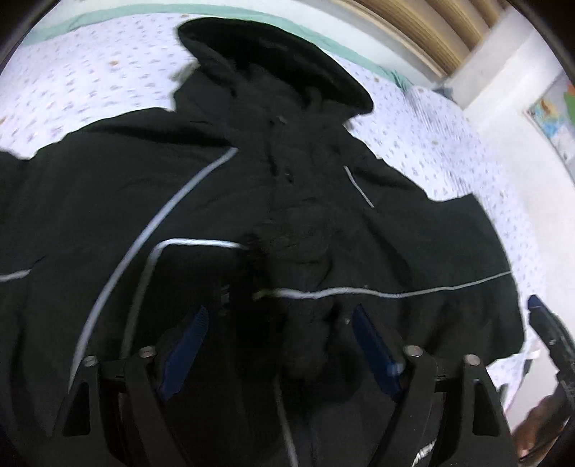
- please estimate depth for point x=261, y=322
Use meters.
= 0.128
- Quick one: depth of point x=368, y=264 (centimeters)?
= 17.1
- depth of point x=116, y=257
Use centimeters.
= 10.5
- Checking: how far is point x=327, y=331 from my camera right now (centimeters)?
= 13.1
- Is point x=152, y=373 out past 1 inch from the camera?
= yes
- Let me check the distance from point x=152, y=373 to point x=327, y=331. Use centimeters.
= 10.4
